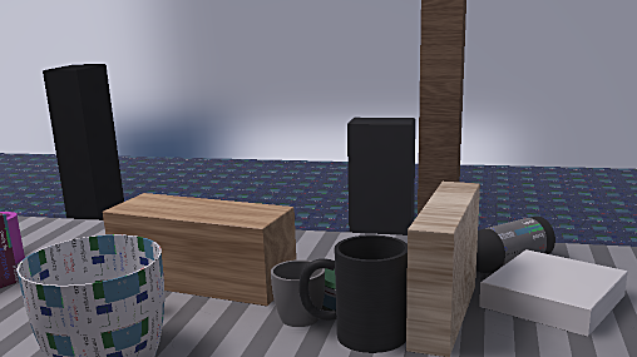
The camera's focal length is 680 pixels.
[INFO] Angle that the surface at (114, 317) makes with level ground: 86 degrees
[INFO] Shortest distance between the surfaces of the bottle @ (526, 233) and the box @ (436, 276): 0.007 metres
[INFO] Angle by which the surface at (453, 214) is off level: 0 degrees
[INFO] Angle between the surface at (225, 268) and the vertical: 0 degrees
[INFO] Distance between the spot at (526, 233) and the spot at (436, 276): 0.262 metres
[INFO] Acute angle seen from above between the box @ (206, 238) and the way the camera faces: 67 degrees
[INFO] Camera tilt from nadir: 75 degrees
